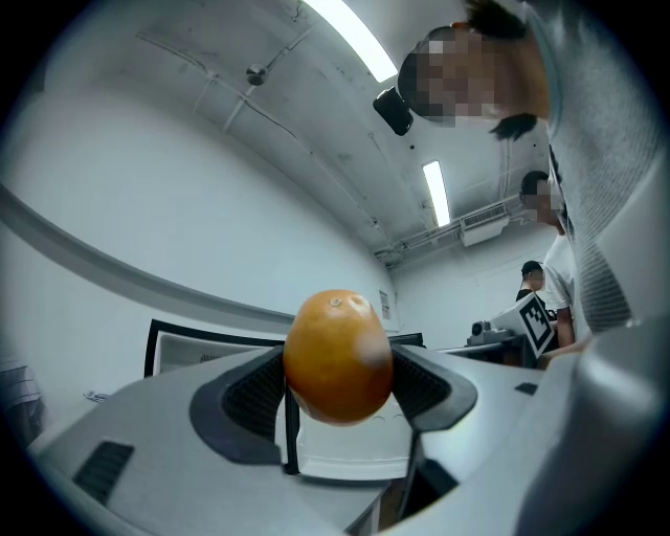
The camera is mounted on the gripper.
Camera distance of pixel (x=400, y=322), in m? 3.11 metres
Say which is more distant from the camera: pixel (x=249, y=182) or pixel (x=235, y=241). Pixel (x=249, y=182)
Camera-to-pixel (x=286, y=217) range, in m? 1.57 metres
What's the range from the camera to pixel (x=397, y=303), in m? 3.31 metres
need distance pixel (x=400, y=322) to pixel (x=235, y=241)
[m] 3.25 metres
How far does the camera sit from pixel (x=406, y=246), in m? 2.70 metres
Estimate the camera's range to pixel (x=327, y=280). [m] 1.77 metres
